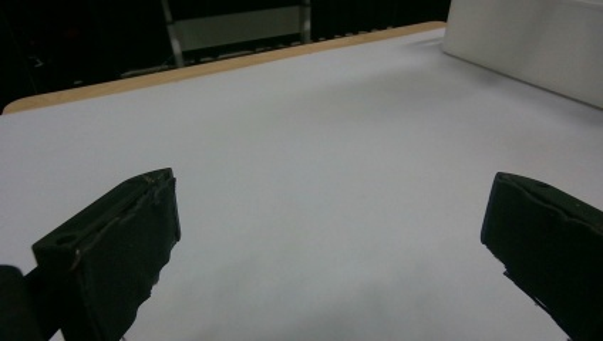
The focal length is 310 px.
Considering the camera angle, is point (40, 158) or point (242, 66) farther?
point (242, 66)

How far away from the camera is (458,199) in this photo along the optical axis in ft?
0.744

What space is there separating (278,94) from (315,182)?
159 millimetres

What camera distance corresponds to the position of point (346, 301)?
0.167 metres

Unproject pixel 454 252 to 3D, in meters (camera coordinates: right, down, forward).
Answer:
(0.095, 0.051, 0.191)

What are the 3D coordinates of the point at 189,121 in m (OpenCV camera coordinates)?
(-0.114, -0.051, 0.316)

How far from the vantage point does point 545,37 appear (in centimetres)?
34.6

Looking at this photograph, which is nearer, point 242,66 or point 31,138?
point 31,138

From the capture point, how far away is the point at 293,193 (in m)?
0.232

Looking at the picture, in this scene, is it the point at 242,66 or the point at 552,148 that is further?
the point at 242,66

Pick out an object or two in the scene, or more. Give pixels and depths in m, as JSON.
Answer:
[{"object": "white box", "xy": [534, 43], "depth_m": 0.358}]

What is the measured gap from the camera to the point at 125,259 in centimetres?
6.6

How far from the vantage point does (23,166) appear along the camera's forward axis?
257 mm

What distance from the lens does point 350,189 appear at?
0.235 m

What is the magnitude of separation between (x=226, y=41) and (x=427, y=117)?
1613 mm

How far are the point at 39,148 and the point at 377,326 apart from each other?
1.047ft

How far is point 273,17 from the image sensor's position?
1.727 metres

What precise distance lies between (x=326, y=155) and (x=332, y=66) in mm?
210
